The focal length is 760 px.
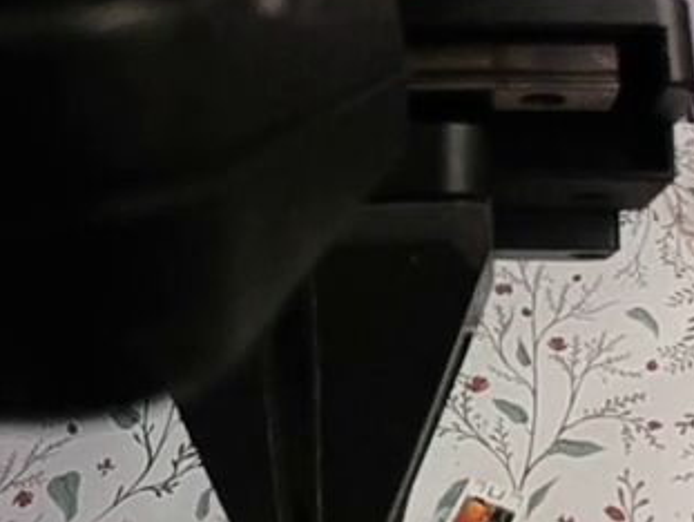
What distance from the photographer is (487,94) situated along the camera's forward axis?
9.9cm

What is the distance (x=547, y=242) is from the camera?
0.13m

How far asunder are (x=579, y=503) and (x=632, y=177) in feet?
0.89

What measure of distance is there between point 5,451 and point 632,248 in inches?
16.42

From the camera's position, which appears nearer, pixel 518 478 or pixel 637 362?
pixel 518 478

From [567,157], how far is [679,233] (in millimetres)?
426

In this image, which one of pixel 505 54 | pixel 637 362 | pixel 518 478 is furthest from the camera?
pixel 637 362

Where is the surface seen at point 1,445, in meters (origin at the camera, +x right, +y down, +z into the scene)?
(-0.200, 0.108, 0.404)

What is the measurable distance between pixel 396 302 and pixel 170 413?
35.2 cm

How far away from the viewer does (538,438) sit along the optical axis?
14.95 inches

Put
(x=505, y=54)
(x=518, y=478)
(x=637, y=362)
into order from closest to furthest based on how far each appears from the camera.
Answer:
1. (x=505, y=54)
2. (x=518, y=478)
3. (x=637, y=362)

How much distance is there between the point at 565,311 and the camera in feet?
1.49

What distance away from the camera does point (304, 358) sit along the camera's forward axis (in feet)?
0.31

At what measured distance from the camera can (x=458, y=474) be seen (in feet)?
1.21

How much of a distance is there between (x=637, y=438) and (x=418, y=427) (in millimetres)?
320

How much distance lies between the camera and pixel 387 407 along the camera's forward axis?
0.09 metres

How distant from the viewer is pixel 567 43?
92mm

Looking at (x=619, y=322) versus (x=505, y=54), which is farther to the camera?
(x=619, y=322)

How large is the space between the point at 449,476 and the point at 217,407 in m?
0.29

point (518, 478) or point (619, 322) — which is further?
point (619, 322)

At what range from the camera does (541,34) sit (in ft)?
0.30

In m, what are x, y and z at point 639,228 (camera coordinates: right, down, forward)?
(0.204, -0.022, 0.506)

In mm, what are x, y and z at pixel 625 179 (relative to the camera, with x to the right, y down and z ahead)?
(46, -13, 119)
